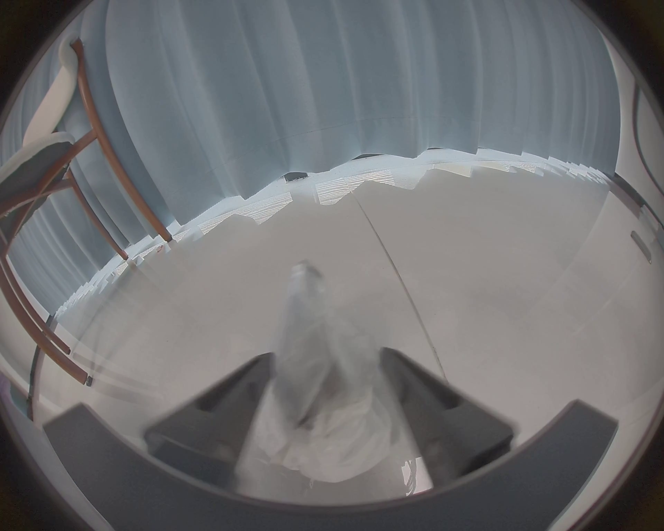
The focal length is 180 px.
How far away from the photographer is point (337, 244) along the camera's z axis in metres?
0.217

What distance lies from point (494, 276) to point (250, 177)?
43.3 cm

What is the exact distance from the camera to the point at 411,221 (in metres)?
0.225

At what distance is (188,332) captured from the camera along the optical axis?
164 millimetres

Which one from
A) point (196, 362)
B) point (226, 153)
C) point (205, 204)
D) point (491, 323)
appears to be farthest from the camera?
point (205, 204)

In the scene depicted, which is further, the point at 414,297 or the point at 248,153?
the point at 248,153

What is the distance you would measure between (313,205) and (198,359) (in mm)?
276

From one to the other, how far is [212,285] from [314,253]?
0.144 m

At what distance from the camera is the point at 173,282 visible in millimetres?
244

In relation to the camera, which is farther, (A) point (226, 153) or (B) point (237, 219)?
(B) point (237, 219)

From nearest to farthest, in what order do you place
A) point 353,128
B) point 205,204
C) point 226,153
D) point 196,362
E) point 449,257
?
point 196,362
point 449,257
point 226,153
point 353,128
point 205,204

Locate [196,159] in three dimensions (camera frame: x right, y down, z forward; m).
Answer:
(-0.330, -0.262, 0.335)

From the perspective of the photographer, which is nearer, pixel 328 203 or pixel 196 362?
pixel 196 362

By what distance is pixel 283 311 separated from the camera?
161mm

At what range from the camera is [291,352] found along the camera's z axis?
13.2 centimetres

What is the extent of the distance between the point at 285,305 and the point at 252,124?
1.218 ft

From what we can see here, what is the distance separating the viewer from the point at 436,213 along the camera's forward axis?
22.8 centimetres

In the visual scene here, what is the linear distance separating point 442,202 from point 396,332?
229 millimetres

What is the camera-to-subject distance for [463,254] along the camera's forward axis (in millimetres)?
168

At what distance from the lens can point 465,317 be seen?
0.401 ft

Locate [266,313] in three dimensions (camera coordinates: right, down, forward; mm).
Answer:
(-62, 45, 163)

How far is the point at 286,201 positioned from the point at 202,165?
0.260m

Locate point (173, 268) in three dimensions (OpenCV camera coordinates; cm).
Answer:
(-30.7, 0.5, 28.1)
